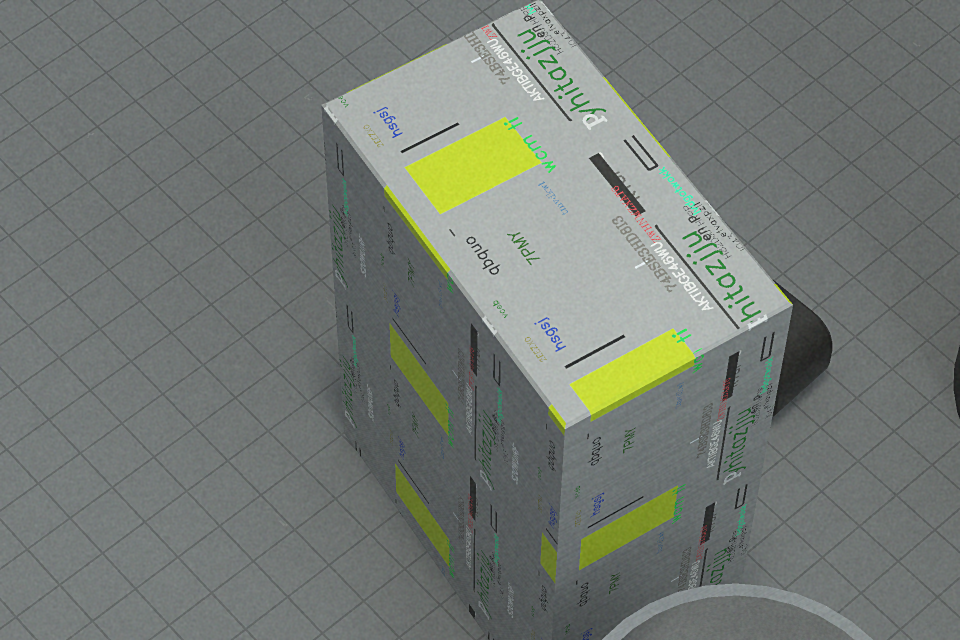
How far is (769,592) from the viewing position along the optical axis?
1.996ft

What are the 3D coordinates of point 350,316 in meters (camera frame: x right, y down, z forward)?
(-0.033, -0.001, 0.692)

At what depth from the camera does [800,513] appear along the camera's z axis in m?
0.74

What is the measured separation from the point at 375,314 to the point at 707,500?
0.09 meters

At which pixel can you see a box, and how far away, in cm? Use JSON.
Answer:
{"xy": [545, 334], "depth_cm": 59.4}

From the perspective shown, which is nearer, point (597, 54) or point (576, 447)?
point (576, 447)

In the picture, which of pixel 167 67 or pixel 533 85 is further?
pixel 167 67

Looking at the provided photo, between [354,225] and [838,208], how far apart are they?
0.20 meters

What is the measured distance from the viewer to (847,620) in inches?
23.81

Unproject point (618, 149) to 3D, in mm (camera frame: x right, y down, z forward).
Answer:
(32, -39, 622)

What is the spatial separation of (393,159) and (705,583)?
0.493 ft

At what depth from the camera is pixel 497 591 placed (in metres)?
0.69

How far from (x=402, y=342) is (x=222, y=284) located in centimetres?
13.3

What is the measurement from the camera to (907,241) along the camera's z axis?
0.79 m

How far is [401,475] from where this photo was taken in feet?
2.36

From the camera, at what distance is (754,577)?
2.399ft

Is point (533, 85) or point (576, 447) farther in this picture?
point (533, 85)

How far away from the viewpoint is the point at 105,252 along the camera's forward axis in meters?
0.79
